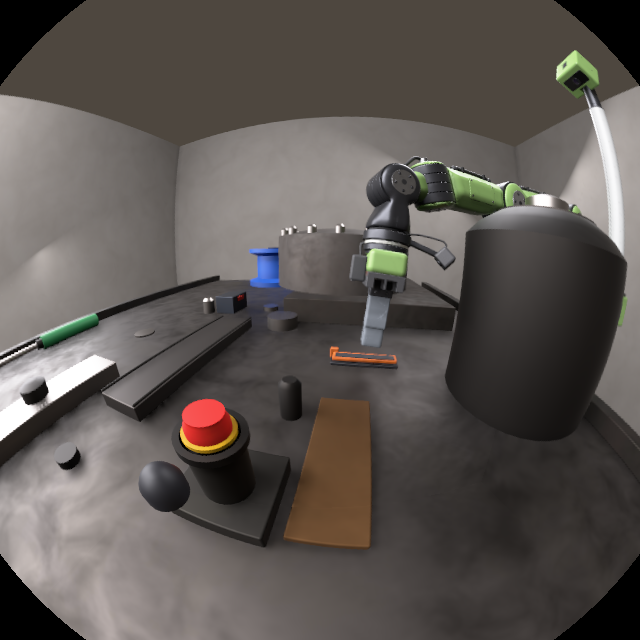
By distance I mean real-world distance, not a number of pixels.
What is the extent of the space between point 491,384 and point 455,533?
0.168 metres

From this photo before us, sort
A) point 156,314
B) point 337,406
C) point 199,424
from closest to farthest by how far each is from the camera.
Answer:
point 199,424, point 337,406, point 156,314

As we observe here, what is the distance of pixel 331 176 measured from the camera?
7.483 ft

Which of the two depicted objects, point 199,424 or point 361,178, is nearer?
point 199,424

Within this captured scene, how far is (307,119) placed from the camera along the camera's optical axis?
2.087 m

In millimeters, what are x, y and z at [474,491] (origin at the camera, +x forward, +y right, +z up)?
(139, 134, -149)

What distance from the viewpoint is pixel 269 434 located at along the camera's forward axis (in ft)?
0.740

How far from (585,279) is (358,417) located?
280mm

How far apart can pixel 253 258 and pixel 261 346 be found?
246.2 cm

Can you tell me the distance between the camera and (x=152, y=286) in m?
2.451

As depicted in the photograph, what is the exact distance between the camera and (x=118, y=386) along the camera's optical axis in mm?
234

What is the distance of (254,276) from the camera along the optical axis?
2745mm

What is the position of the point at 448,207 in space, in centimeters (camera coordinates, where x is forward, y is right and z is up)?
(30.3, 19.8, 17.3)

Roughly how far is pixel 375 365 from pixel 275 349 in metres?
0.183

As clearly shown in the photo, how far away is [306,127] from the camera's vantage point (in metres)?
2.124

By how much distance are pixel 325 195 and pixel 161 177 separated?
2155 mm

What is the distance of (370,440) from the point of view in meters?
0.210

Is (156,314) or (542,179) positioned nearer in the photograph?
(156,314)

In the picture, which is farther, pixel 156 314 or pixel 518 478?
pixel 156 314

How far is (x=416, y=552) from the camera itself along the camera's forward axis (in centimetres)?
9.9

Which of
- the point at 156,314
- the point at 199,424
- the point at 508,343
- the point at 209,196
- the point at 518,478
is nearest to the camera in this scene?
the point at 199,424

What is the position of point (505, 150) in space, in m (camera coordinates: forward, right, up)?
(1.777, 2.296, 2.098)

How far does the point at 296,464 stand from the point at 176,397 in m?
0.190
